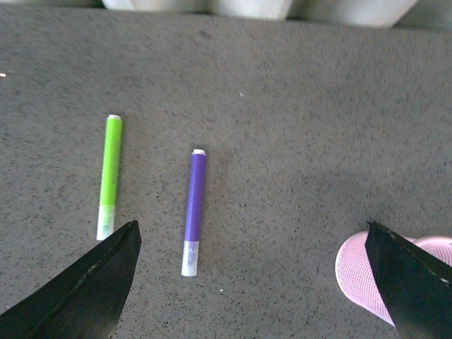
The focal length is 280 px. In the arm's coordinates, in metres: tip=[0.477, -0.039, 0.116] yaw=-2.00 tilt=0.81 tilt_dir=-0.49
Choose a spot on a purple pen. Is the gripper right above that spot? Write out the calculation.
Purple pen: pixel (198, 155)
Going straight down, the gripper lands at: (216, 247)
Offset right in the image ~ -0.024 m
Offset up in the image ~ 0.095 m
Image right, in the arm's axes = (cos(yaw), sin(yaw)) = (cos(-2.00), sin(-2.00)) = (-0.416, -0.909)
Image up, in the arm's axes = (-sin(yaw), cos(yaw)) = (0.909, -0.416)
Move = offset right * image right + offset up * image up = -0.024 * (-0.416, -0.909) + 0.095 * (0.909, -0.416) = (0.096, -0.018) m
Goal = tip + move = (0.477, -0.039) + (0.096, -0.018) = (0.573, -0.057) m
Distance to move = sqrt(0.096**2 + (-0.018)**2) = 0.098 m
Lined up (within 0.02 m)? 0.098 >= 0.02, so no
